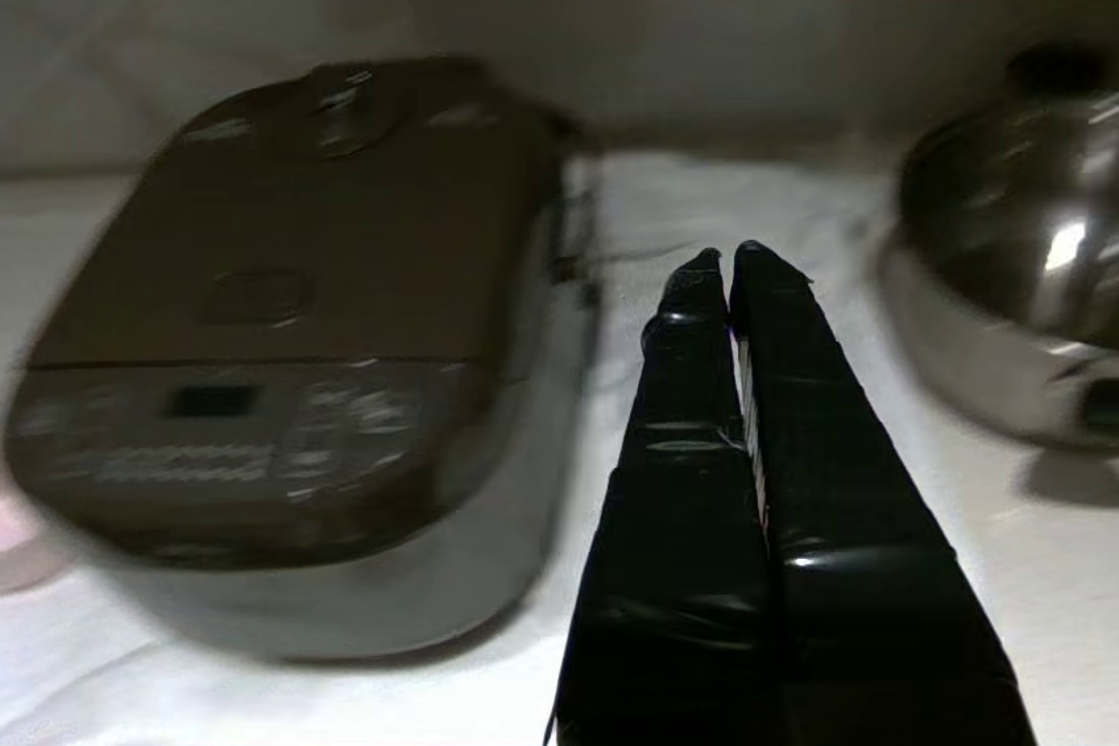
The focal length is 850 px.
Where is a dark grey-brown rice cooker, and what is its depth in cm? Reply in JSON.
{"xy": [289, 419], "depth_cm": 37.2}
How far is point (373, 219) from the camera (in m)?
0.448
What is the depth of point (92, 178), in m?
0.852
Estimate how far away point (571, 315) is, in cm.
52.1
